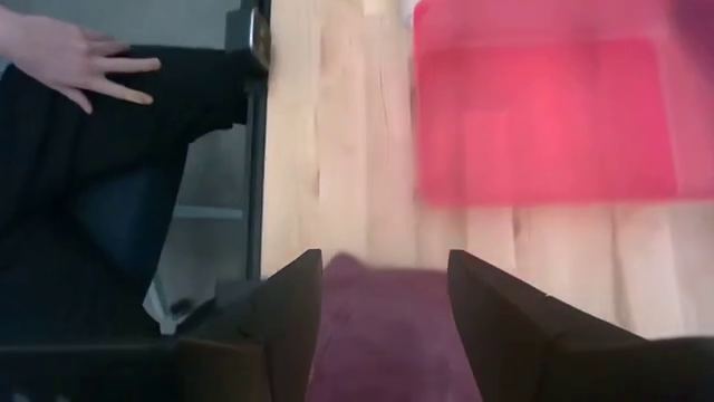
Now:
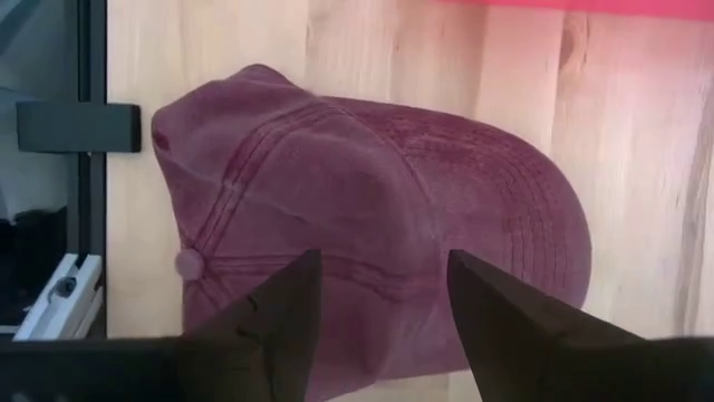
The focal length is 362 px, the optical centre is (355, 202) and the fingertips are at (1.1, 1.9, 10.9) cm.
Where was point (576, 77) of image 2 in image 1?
[526, 244]
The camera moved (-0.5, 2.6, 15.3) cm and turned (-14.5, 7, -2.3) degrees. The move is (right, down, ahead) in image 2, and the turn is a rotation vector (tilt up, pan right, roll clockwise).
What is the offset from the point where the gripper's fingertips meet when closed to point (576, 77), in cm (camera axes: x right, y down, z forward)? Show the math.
Same point in image 1: (526, 244)
Lens distortion: small
With the camera's turn undone = (526, 244) rotated by (14.5, -7, 2.3) degrees = (475, 158)
Parallax in x = 475 - 576 = -101 px
Pixels from centre = 475 - 355 = 120 px
Depth = (focal length · move right - pixels from centre · move ahead) / parallax = (362 · (-0.5) - 120 · 15.3) / (-101) = (-181 - 1836) / (-101) = -2017 / (-101) = 20.0 cm
Right of the camera = (x - centre x) · depth / focal length = (576 - 355) · 20.0 / 362 = 12.2 cm
Down from the camera = (y - centre y) · depth / focal length = (77 - 202) · 20.0 / 362 = -6.9 cm
Offset = (right, down, depth) - fingertips = (12.2, -6.9, 20.0) - (1.1, 1.9, 10.9) = (11.1, -8.8, 9.1) cm
Would the fingertips close on that exact spot? no
